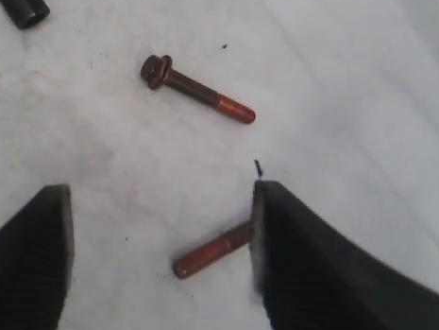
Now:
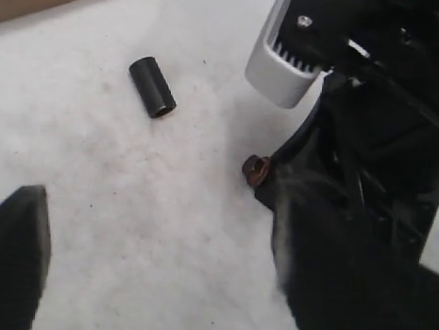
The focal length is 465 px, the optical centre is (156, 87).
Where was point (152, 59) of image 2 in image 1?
out of view
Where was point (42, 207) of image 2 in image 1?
on the gripper
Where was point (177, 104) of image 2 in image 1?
[51, 8]
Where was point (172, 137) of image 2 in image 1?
[52, 48]
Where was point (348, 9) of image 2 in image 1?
moved
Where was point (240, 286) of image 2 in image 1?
[152, 195]
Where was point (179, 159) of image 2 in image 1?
[65, 72]
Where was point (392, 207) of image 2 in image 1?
moved
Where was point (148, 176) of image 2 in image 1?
[29, 99]
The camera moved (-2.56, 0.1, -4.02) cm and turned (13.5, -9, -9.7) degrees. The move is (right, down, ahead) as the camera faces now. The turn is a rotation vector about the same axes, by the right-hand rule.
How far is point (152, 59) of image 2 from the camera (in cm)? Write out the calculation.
Match in image 1: out of view, so can't triangulate
Estimated depth ≈ 28.9 cm
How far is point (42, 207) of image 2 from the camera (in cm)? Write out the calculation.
Match in image 1: it moves with the camera, so can't triangulate
Estimated depth ≈ 11.1 cm
